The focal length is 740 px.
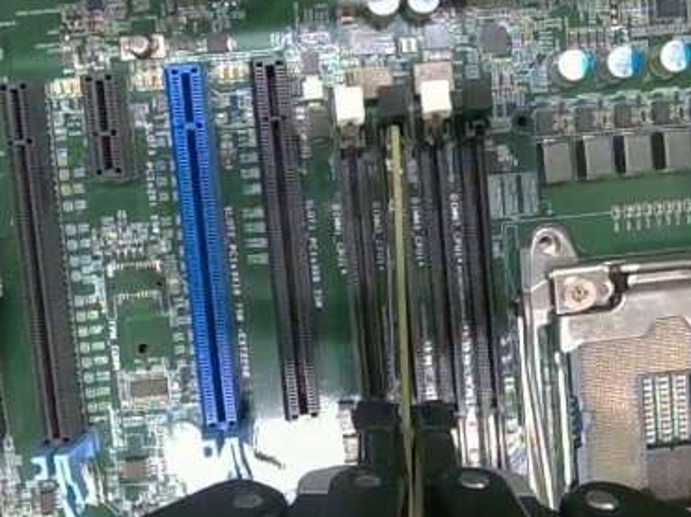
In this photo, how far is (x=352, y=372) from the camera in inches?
7.60

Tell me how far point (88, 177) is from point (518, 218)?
0.363ft

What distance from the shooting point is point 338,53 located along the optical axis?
0.601 feet

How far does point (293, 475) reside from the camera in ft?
0.64

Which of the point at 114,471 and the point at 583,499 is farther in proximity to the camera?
the point at 114,471

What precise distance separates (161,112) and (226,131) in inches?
0.67

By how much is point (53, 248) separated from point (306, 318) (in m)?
0.07

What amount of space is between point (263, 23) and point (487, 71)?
2.30 inches

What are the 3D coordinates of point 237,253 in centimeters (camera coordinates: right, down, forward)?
(-2.8, -0.1, 18.9)

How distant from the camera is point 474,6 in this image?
18.3 centimetres

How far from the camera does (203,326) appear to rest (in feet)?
0.60

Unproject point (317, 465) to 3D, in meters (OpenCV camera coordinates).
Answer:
(-0.007, 0.054, 0.196)

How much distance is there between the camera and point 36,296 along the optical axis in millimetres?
182

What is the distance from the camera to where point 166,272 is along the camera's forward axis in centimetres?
18.9

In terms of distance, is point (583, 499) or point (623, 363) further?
point (623, 363)

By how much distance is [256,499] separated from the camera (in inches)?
4.12
